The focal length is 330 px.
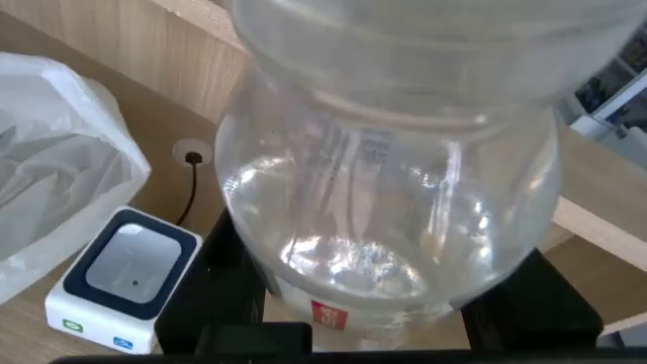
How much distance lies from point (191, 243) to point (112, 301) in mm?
82

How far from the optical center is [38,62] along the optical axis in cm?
35.0

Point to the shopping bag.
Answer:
(51, 173)

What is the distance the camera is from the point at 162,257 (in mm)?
303

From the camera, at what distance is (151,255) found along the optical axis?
0.300 metres

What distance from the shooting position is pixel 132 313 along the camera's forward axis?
0.264 metres

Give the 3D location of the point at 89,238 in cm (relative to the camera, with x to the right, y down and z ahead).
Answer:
(-22.0, 5.5, 31.1)

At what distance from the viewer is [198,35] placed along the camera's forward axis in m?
0.479

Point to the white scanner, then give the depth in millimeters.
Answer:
[126,268], 284 millimeters

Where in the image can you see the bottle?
(388,202)

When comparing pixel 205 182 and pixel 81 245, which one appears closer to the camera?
pixel 81 245

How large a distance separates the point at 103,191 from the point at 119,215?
5.0 centimetres

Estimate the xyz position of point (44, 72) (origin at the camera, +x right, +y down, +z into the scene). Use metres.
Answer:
(-0.299, -0.117, 0.354)

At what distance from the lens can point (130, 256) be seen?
0.961ft

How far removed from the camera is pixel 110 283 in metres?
0.272

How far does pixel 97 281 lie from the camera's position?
0.270 metres

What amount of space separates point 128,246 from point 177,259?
0.044 m

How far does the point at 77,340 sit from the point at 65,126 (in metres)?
0.239
